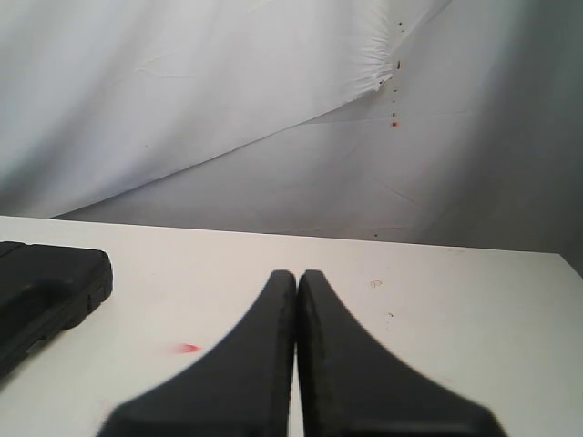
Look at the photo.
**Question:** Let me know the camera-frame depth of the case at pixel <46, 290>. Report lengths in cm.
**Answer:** About 47.3cm from the camera.

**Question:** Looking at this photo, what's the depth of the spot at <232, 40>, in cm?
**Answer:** 85.4cm or so.

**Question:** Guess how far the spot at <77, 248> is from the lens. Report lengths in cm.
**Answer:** Looks like 54.0cm.

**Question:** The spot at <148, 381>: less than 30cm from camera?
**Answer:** no

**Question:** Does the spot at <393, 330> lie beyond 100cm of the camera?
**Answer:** no

